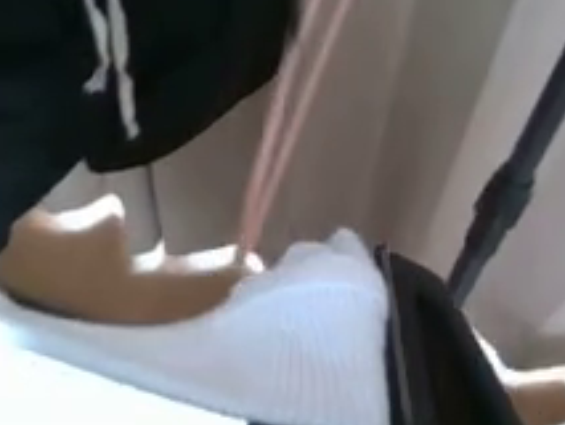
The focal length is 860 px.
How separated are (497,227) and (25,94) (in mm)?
360

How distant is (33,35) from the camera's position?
0.617m

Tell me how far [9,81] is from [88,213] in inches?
37.76

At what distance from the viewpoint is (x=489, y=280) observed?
131.3 cm

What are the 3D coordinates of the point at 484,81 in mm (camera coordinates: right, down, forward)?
(214, -136, 932)

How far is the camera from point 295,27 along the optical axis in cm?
95.4

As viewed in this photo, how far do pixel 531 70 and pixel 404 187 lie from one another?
327mm

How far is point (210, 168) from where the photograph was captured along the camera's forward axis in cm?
128.3

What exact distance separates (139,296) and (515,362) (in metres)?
0.665

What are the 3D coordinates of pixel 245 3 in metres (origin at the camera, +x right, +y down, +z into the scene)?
(-0.030, -0.169, 0.740)

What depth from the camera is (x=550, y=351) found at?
139.7cm

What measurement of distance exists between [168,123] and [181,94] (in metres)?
0.031

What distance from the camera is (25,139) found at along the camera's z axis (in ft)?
2.199

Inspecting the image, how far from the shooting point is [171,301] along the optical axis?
1493mm

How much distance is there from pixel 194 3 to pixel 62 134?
14.4 cm

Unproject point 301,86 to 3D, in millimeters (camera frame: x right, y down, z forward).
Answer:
(23, -145, 1050)

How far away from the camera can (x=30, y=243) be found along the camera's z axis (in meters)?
1.538

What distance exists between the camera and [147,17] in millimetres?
659
